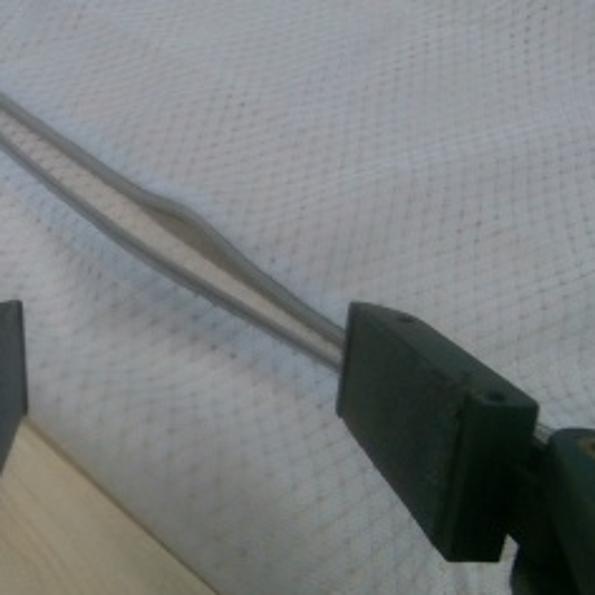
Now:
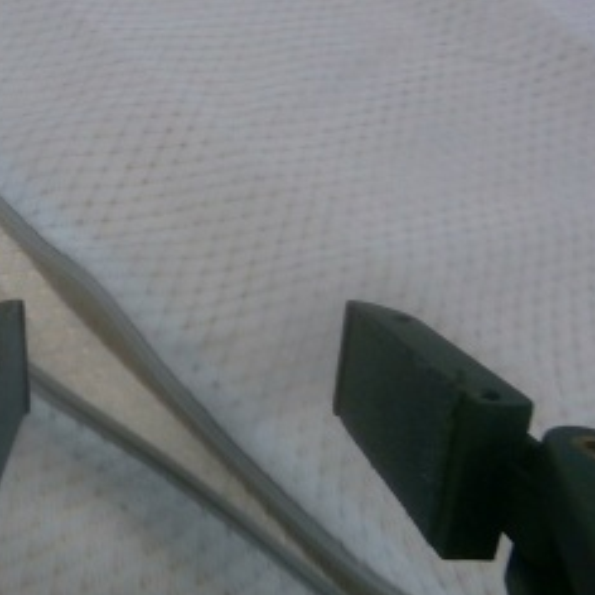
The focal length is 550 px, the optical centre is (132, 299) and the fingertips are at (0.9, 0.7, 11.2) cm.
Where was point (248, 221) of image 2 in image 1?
[297, 161]
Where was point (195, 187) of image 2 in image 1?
[252, 144]
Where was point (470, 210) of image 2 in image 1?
[479, 133]
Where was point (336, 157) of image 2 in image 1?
[360, 110]
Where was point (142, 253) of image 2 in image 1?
[220, 189]
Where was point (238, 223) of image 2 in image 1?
[289, 163]
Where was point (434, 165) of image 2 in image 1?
[444, 104]
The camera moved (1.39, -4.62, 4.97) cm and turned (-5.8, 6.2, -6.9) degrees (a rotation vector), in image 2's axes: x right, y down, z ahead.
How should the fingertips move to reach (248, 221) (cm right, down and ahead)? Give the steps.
In image 1: (297, 161)
Lens distortion: small
With the camera's turn undone = (297, 161) rotated by (5.8, -6.2, 6.9) degrees = (256, 123)
Shift in y = 123 − 221 = -98 px
Pixels from centre = 123 − 299 = -176 px
Depth = (focal length × move down − pixels from centre × move ahead) / shift = (550 × (-4.62) − (-176) × 4.97) / (-98) = (-2541 − (-874.72)) / (-98) = -1666.28 / (-98) = 17.0 cm
Right of the camera = (x − centre x) × depth / focal length = (248 − 132) × 17.0 / 550 = 3.6 cm
Down from the camera = (y − centre y) × depth / focal length = (221 − 299) × 17.0 / 550 = -2.4 cm
From the fingertips = (right, down, depth) − fingertips = (3.6, -2.4, 17.0) − (0.9, 0.7, 11.2) = (2.7, -3.1, 5.8) cm
Is that point where the fingertips would close? no
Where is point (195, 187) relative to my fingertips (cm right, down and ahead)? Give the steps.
In image 1: (252, 144)
Lens distortion: small
With the camera's turn undone = (252, 144) rotated by (5.8, -6.2, 6.9) degrees = (215, 98)
Shift in y = 98 − 187 = -89 px
Pixels from centre = 98 − 299 = -201 px
Depth = (focal length × move down − pixels from centre × move ahead) / shift = (550 × (-4.62) − (-201) × 4.97) / (-89) = (-2541 − (-998.97)) / (-89) = -1542.03 / (-89) = 17.3 cm
Right of the camera = (x − centre x) × depth / focal length = (195 − 132) × 17.3 / 550 = 2.0 cm
Down from the camera = (y − centre y) × depth / focal length = (187 − 299) × 17.3 / 550 = -3.5 cm
From the fingertips = (right, down, depth) − fingertips = (2.0, -3.5, 17.3) − (0.9, 0.7, 11.2) = (1.1, -4.2, 6.1) cm
Is that point where the fingertips would close? no
